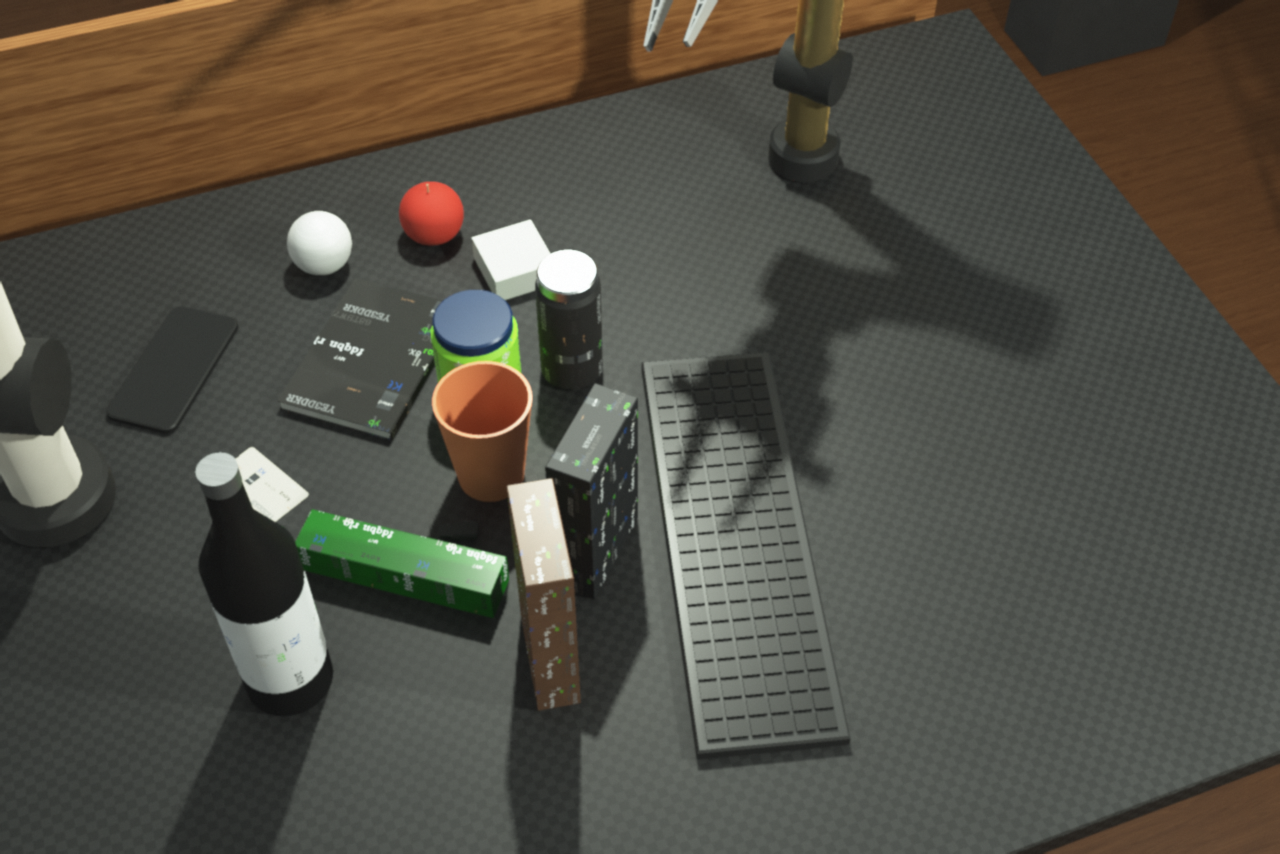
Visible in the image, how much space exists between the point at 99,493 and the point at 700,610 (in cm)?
56.5

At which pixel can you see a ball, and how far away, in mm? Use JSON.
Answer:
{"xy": [319, 243], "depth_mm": 1612}

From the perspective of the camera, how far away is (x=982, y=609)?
140.4 cm

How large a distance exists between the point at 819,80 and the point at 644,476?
1.558 feet

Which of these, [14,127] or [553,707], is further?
[14,127]

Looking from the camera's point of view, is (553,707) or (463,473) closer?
(553,707)

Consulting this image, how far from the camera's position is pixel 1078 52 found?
3.106 meters

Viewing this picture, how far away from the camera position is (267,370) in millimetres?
1578

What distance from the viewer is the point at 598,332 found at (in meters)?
1.517

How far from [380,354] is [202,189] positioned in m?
0.433

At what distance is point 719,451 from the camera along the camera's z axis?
1.494m

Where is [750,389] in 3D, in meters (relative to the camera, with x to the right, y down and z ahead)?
(0.109, -0.037, 1.546)

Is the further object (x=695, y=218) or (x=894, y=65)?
(x=894, y=65)

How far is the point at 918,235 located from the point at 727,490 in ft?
1.379

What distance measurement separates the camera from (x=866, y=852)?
126.1 centimetres

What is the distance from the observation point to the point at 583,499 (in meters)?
1.293

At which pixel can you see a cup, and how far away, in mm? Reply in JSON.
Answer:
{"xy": [485, 411], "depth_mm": 1475}

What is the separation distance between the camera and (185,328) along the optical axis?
160.3cm

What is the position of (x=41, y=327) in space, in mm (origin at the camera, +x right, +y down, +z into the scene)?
(-619, -103, 1614)
